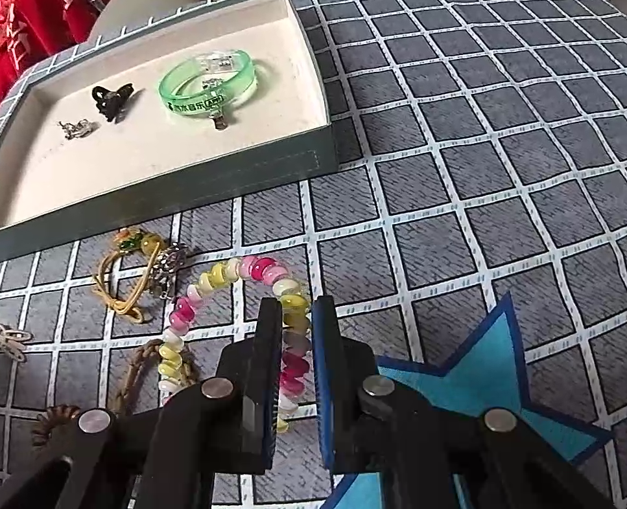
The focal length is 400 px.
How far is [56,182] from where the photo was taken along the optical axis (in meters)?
0.27

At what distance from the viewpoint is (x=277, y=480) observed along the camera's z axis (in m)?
0.15

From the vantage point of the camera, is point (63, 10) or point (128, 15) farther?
point (63, 10)

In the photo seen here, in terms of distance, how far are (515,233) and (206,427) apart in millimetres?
172

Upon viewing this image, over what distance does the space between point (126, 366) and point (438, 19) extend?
350 mm

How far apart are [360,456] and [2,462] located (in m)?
0.23

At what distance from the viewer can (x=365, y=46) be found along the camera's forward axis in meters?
0.28

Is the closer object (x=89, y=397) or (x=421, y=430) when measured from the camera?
(x=421, y=430)

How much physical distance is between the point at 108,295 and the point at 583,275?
25.1cm

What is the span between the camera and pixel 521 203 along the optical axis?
0.19 meters

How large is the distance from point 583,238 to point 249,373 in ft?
0.59

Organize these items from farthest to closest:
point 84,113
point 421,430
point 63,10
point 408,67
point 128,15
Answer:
point 63,10, point 128,15, point 84,113, point 408,67, point 421,430

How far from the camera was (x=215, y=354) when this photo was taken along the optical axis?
0.597 ft

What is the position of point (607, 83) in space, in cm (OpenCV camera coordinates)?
(22.7, -12.0, 22.1)

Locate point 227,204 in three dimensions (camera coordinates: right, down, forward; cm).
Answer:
(-5.0, -2.9, 22.6)

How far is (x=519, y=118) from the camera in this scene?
0.719 ft

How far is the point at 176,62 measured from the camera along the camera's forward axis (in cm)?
32.0

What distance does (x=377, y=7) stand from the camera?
0.32 meters

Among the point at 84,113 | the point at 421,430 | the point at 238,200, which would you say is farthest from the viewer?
the point at 84,113

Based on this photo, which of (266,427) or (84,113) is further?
(84,113)

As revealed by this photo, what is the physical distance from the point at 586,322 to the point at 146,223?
9.84 inches

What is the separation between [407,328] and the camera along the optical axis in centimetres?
17.3

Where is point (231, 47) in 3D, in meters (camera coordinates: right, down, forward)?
(-0.071, -0.182, 0.313)
